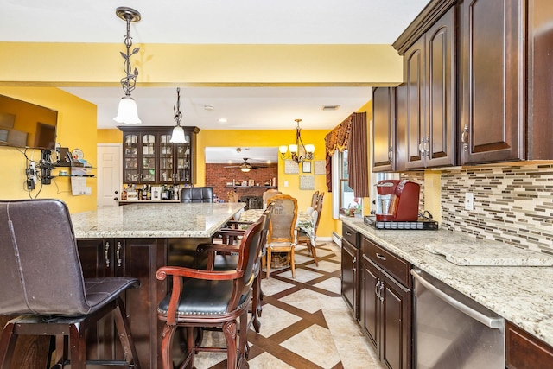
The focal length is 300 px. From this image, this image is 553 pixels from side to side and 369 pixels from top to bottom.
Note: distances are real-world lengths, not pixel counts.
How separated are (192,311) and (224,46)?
194 cm

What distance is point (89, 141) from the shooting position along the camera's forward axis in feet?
13.1

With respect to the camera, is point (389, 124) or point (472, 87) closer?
point (472, 87)

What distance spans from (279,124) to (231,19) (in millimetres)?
3607

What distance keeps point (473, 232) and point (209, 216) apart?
1.75 meters

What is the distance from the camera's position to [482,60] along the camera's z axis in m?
1.33

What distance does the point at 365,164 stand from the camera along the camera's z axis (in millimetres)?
4051

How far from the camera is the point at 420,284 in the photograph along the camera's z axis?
52.5 inches

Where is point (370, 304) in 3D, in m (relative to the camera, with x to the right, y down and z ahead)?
(0.64, 0.82, 2.02)

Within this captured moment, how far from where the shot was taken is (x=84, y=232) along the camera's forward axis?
1436 mm

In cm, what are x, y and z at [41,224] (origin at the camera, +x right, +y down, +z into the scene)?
(-85, 14, 107)

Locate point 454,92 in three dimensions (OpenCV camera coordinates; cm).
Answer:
(94, -48, 156)

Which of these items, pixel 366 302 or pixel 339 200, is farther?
pixel 339 200

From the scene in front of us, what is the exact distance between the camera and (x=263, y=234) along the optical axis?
5.86ft

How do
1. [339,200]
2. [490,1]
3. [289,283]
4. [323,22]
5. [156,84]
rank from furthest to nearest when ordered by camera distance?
1. [339,200]
2. [289,283]
3. [156,84]
4. [323,22]
5. [490,1]

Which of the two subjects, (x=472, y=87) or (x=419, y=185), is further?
(x=419, y=185)

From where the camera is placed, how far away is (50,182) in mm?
3320

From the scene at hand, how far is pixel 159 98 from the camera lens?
391 cm

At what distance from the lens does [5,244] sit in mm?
1085

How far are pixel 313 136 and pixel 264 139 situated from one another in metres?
1.02

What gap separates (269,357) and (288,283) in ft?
4.87

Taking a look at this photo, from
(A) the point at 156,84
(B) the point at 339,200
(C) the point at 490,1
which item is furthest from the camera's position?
(B) the point at 339,200

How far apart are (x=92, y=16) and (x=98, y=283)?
1.70 metres
